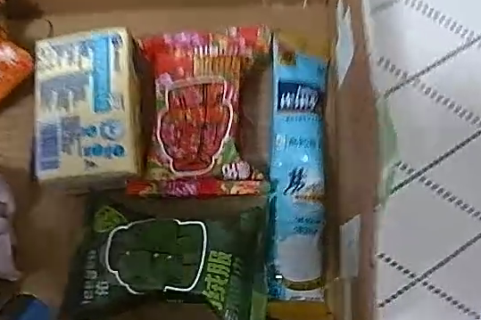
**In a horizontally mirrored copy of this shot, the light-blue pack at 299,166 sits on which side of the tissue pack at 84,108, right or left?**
Left

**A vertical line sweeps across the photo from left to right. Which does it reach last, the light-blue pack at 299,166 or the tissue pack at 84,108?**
The light-blue pack

